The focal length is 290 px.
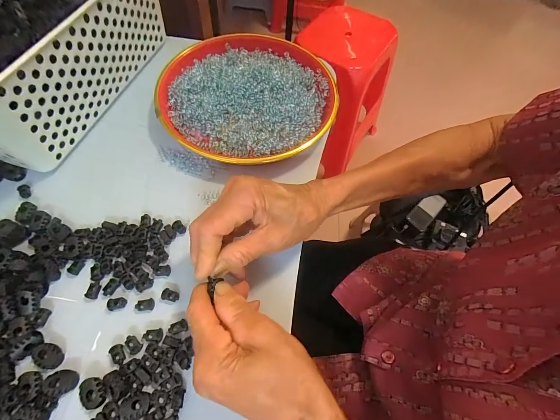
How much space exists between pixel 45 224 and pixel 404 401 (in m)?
0.39

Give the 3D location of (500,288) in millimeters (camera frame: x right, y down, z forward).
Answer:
(163, 58, 215)

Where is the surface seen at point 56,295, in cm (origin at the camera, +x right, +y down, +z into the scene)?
(-20.0, 7.6, 26.1)

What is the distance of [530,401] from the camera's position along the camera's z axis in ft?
0.55

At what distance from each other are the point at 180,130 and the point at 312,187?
7.42 inches

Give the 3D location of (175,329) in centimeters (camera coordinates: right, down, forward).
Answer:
(-9.0, 10.2, 24.9)

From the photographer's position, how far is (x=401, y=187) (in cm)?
29.7

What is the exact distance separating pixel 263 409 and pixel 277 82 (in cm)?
33.4

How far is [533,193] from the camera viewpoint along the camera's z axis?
22.9 cm

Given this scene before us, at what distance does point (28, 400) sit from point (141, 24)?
1.332ft

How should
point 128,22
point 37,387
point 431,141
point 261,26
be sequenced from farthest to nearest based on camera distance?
point 261,26, point 128,22, point 431,141, point 37,387

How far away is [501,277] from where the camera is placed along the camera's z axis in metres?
0.22

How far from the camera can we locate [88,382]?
22.2cm

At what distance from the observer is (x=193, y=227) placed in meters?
0.24

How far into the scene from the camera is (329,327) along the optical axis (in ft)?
1.32

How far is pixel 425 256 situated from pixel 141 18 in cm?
49.1

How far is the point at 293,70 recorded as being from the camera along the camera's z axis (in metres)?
0.38

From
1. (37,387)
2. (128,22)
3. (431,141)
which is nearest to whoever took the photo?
(37,387)

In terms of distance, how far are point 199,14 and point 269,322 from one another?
6.303 feet

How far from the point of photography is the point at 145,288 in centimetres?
26.6

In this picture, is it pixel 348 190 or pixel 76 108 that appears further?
pixel 76 108

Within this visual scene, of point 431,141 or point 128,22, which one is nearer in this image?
point 431,141

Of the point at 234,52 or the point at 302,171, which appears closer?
the point at 302,171
